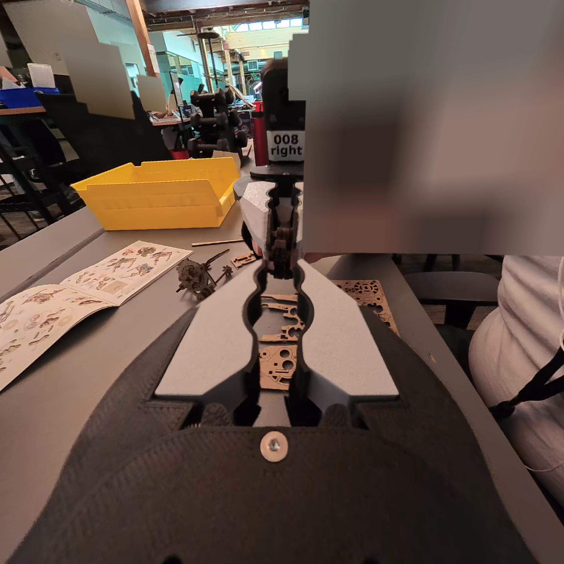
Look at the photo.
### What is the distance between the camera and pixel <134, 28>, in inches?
The camera sees pixel <134, 28> at a depth of 182.5in.

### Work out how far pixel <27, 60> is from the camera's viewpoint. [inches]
Seen from the camera, pixel <27, 60> lies at a depth of 168.6in.

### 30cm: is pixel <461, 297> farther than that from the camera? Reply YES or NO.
YES

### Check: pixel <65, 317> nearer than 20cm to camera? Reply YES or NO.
NO

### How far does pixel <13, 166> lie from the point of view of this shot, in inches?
The range from the camera to pixel <13, 166> is 55.9in.

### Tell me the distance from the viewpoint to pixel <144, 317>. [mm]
Pixel <144, 317> has a depth from the camera of 305mm.

